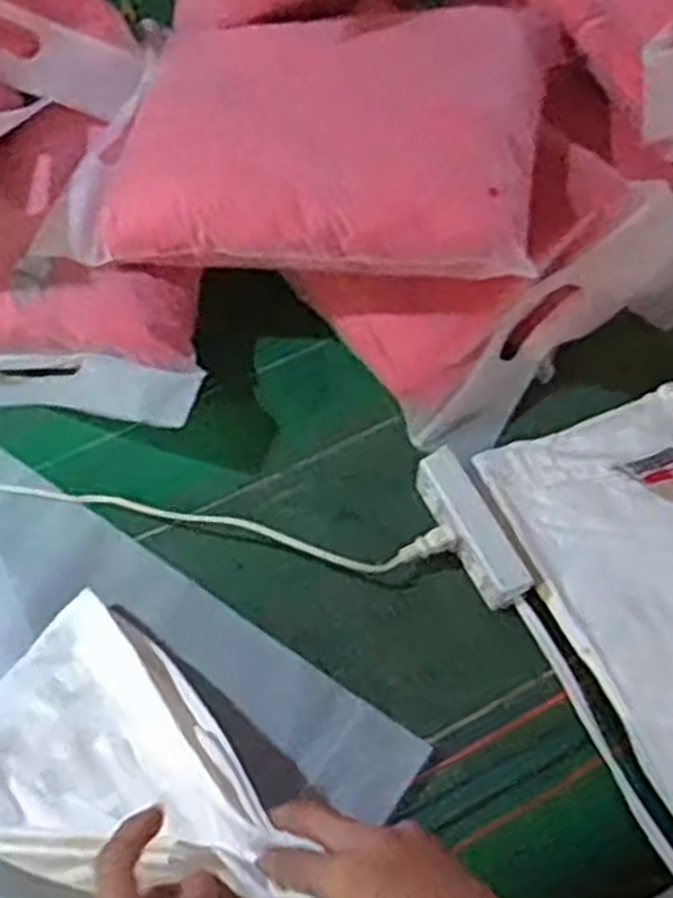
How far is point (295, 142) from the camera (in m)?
0.627
